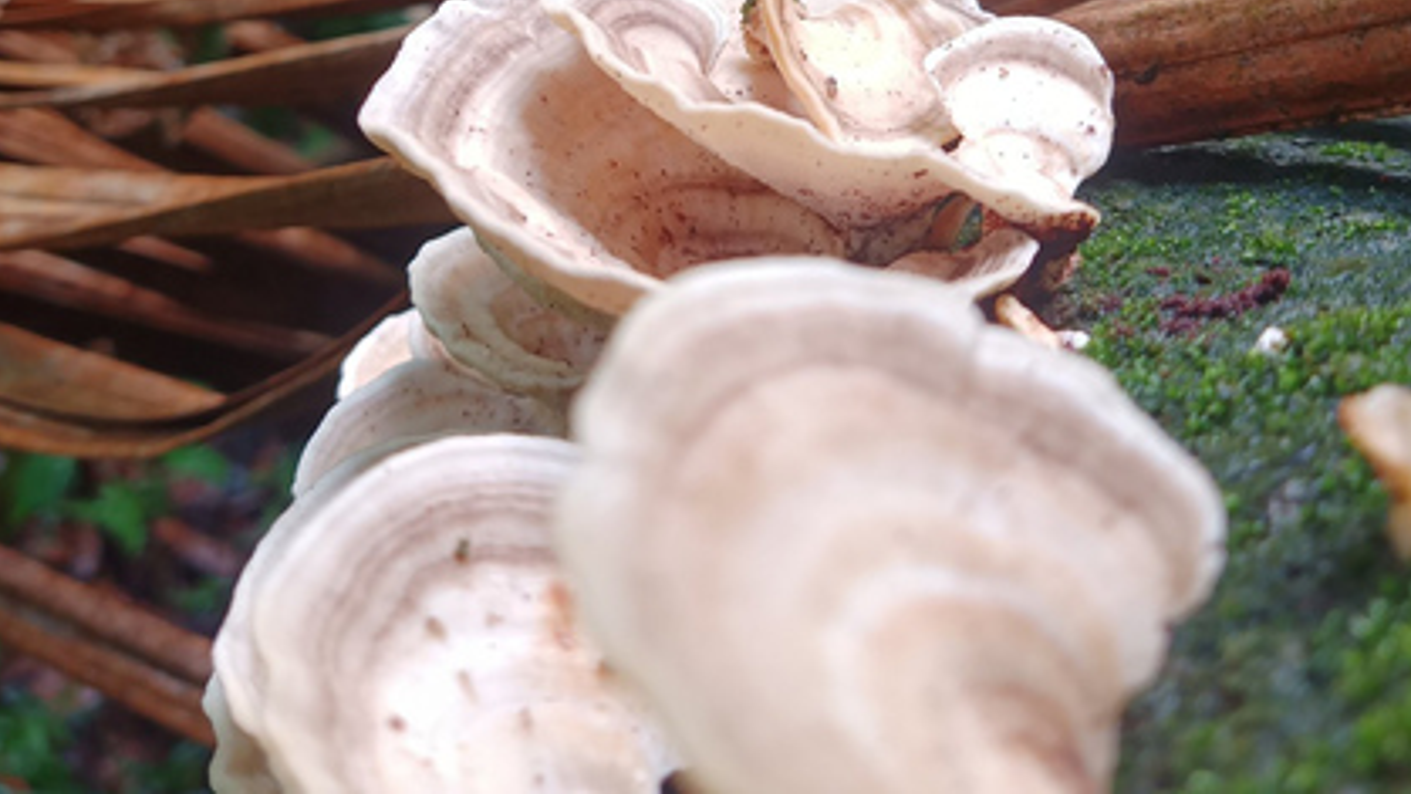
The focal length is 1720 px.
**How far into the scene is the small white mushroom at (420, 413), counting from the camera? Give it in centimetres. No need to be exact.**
19 centimetres

